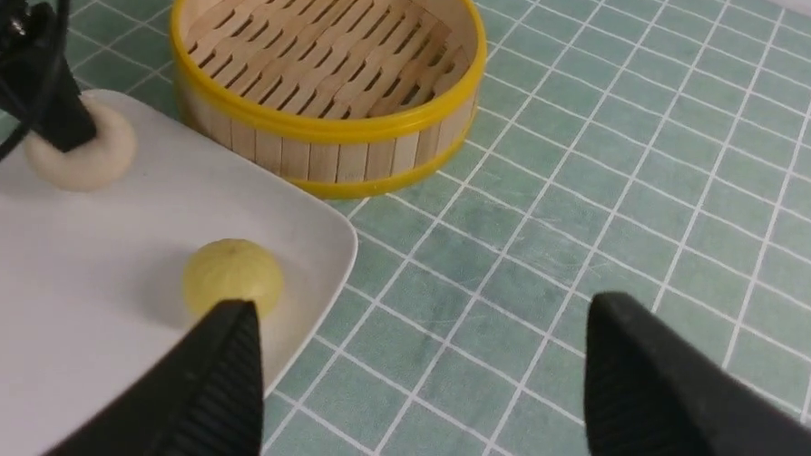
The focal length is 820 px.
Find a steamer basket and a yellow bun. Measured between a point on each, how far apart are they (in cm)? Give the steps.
Steamer basket: pixel (329, 33), depth ≈ 64.2 cm
Yellow bun: pixel (232, 271), depth ≈ 45.0 cm
Gap across the image ≈ 16.1 cm
Depth gap = 64.2 - 45.0 = 19.2 cm
Total distance = sqrt(gap across the image^2 + depth gap^2) = sqrt(16.1^2 + 19.2^2) = 25.1 cm
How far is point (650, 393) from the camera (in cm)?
9.2
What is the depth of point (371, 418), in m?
0.45
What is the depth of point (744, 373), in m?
0.49
